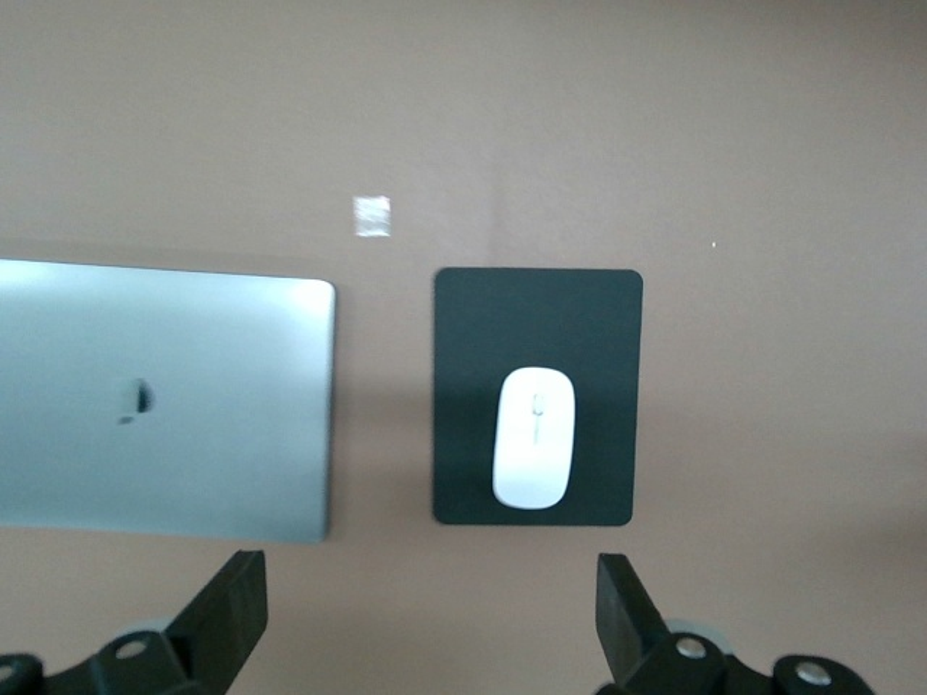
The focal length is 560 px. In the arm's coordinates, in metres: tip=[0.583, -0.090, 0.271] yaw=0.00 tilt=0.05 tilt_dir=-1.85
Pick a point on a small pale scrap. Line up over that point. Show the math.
Small pale scrap: at (371, 209)
Spot straight below the gripper: (459, 386)
Error right in the image ≈ -0.064 m
Error up in the image ≈ 0.138 m
Image right, in the arm's axes = (cos(yaw), sin(yaw)) = (cos(0.00), sin(0.00)) = (1.000, 0.000)
Image up, in the arm's axes = (-sin(yaw), cos(yaw)) = (0.000, 1.000)
Move = error right · image right + error up · image up = -0.064 · (1.000, 0.000) + 0.138 · (0.000, 1.000) = (-0.064, 0.138) m
Goal = tip + move = (0.583, -0.090) + (-0.064, 0.138) = (0.519, 0.048) m
Distance to move = √((-0.064)² + 0.138²) = 0.152 m
Lined up to begin with (within 0.02 m)? 0.152 ≥ 0.02, so no
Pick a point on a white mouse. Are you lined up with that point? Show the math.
White mouse: at (532, 459)
Spot straight below the gripper: (459, 386)
Error right in the image ≈ 0.056 m
Error up in the image ≈ -0.058 m
Image right, in the arm's axes = (cos(yaw), sin(yaw)) = (cos(0.00), sin(0.00)) = (1.000, 0.000)
Image up, in the arm's axes = (-sin(yaw), cos(yaw)) = (0.000, 1.000)
Move = error right · image right + error up · image up = 0.056 · (1.000, 0.000) + (-0.058) · (0.000, 1.000) = (0.056, -0.058) m
Goal = tip + move = (0.583, -0.090) + (0.056, -0.058) = (0.639, -0.148) m
Distance to move = √(0.056² + (-0.058)²) = 0.081 m
Lined up (within 0.02 m)? 0.081 ≥ 0.02, so no
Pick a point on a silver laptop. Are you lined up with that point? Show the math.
Silver laptop: at (165, 394)
Spot straight below the gripper: (459, 386)
Error right in the image ≈ -0.228 m
Error up in the image ≈ 0.000 m
Image right, in the arm's axes = (cos(yaw), sin(yaw)) = (cos(0.00), sin(0.00)) = (1.000, 0.000)
Image up, in the arm's axes = (-sin(yaw), cos(yaw)) = (0.000, 1.000)
Move = error right · image right + error up · image up = -0.228 · (1.000, 0.000) + 0.000 · (0.000, 1.000) = (-0.228, 0.000) m
Goal = tip + move = (0.583, -0.090) + (-0.228, 0.000) = (0.355, -0.090) m
Distance to move = √((-0.228)² + 0.000²) = 0.228 m
Lined up (within 0.02 m)? 0.228 ≥ 0.02, so no
